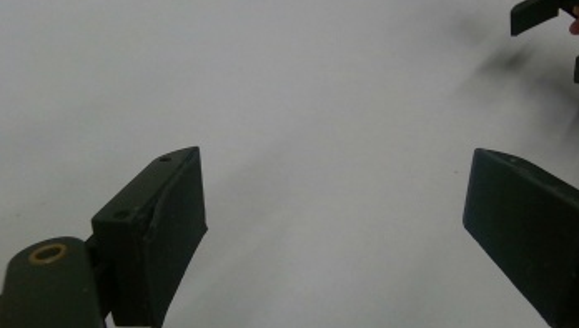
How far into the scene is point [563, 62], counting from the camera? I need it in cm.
36.9 centimeters
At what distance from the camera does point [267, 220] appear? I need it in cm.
18.4 centimeters
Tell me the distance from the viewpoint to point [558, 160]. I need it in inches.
11.2 inches
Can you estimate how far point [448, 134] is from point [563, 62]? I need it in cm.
21.9 centimeters
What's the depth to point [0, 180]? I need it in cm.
15.9 centimeters
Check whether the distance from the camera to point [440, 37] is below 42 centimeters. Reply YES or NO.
YES
